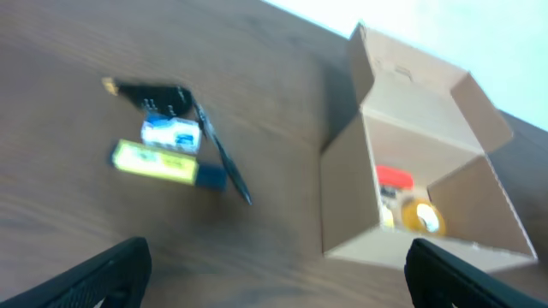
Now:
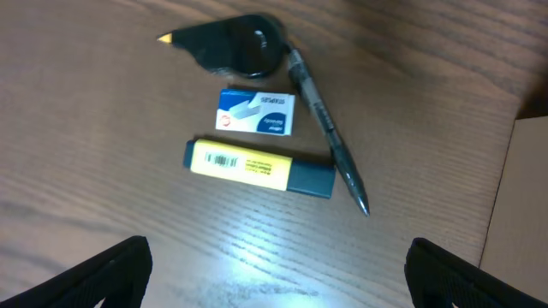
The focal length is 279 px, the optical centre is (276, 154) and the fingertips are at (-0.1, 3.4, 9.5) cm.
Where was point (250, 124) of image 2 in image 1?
[168, 135]
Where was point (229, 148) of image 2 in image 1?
[151, 149]
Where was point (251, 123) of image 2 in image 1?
[169, 134]
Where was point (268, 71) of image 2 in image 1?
[183, 110]
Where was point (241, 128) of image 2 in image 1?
[161, 138]
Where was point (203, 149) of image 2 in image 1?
[129, 147]
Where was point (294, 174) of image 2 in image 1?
[199, 173]
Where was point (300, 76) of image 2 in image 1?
[203, 118]
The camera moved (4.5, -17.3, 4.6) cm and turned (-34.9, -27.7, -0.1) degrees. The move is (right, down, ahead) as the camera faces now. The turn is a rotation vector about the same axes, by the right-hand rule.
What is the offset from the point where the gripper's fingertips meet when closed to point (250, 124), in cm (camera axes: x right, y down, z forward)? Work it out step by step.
Match in image 1: (168, 135)
Lens distortion: small
Corrected for the turn = (168, 135) rotated by (34.9, 27.7, 0.1) degrees = (304, -64)
Parallax in y = -64 - 124 = -188 px
Pixels from centre = -64 - 154 = -218 px
Depth = (focal length * move down - pixels from centre * move ahead) / parallax = (279 * (-17.3) - (-218) * 4.6) / (-188) = (-4826.7 - (-1002.8)) / (-188) = -3823.9 / (-188) = 20.3 cm
Right of the camera = (x - centre x) * depth / focal length = (250 - 276) * 20.3 / 279 = -1.9 cm
Down from the camera = (y - centre y) * depth / focal length = (124 - 154) * 20.3 / 279 = -2.2 cm
From the fingertips = (right, down, depth) - fingertips = (-1.9, -2.2, 20.3) - (-0.1, 3.4, 9.5) = (-1.8, -5.6, 10.8) cm
Would closing now pinch that exact spot? no
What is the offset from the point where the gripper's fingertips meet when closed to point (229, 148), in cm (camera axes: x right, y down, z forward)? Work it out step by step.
Match in image 1: (151, 149)
Lens distortion: small
Corrected for the turn = (151, 149) rotated by (34.9, 27.7, 0.1) degrees = (287, -41)
Parallax in y = -41 - 148 = -189 px
Pixels from centre = -41 - 154 = -195 px
Depth = (focal length * move down - pixels from centre * move ahead) / parallax = (279 * (-17.3) - (-195) * 4.6) / (-189) = (-4826.7 - (-897)) / (-189) = -3929.7 / (-189) = 20.8 cm
Right of the camera = (x - centre x) * depth / focal length = (229 - 276) * 20.8 / 279 = -3.5 cm
Down from the camera = (y - centre y) * depth / focal length = (148 - 154) * 20.8 / 279 = -0.4 cm
From the fingertips = (right, down, depth) - fingertips = (-3.5, -0.4, 20.8) - (-0.1, 3.4, 9.5) = (-3.4, -3.8, 11.3) cm
Would closing now pinch that exact spot? no
